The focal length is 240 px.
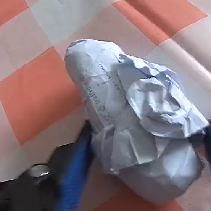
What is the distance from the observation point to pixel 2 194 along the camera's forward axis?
0.079 m

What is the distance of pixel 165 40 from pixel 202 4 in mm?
56

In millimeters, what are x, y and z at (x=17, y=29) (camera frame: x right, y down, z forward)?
(-80, -63, 189)

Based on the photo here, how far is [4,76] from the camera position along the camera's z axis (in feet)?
0.558

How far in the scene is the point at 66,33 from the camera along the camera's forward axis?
17.7 centimetres

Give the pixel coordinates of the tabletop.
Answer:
(190, 1)

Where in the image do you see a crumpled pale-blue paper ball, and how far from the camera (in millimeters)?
[140, 120], 96 millimeters

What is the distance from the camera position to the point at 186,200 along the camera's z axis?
117mm

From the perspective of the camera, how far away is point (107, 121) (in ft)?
0.339

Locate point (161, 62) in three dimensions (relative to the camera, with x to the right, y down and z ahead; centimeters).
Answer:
(3.6, -2.8, 14.7)

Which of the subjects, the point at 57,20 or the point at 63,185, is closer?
the point at 63,185

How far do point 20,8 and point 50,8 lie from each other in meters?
0.034

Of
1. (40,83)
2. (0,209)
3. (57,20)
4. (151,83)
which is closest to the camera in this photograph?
(0,209)

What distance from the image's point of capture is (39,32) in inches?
7.19

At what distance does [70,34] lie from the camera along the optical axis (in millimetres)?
175

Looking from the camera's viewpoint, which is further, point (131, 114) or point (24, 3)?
point (24, 3)

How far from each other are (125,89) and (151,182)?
1.68 inches

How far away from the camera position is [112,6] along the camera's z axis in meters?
0.177

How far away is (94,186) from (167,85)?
0.231 ft
